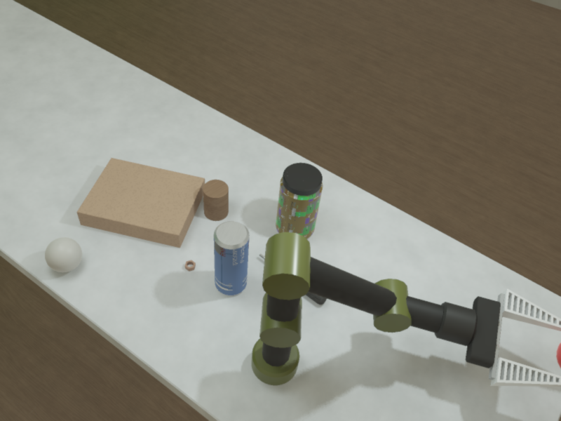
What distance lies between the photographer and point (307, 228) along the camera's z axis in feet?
3.141

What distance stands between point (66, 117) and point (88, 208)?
0.302 metres

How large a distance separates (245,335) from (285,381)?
0.327 ft

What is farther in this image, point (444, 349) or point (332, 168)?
point (332, 168)

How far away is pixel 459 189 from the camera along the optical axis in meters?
2.427

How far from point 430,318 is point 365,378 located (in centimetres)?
14.1

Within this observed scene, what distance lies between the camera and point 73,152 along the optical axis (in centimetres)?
108.7

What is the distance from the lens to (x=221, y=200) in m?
0.963

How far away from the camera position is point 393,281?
2.591ft

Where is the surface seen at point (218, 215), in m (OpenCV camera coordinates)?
(-0.111, 0.008, 0.988)

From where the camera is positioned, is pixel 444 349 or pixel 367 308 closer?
pixel 367 308

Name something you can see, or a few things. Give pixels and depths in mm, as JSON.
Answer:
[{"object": "ball", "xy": [63, 255], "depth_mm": 866}, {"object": "cylinder", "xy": [216, 200], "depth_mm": 958}, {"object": "box", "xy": [142, 202], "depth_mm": 968}, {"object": "jar", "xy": [299, 199], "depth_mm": 895}]

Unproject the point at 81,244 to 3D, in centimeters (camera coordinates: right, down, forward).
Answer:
(-34.1, 5.8, 94.4)

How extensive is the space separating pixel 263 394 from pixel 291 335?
14.8 cm

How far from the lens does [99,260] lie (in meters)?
0.925

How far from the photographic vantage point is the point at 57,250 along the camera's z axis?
34.09 inches

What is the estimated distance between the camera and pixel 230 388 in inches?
31.39

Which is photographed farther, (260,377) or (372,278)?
(372,278)
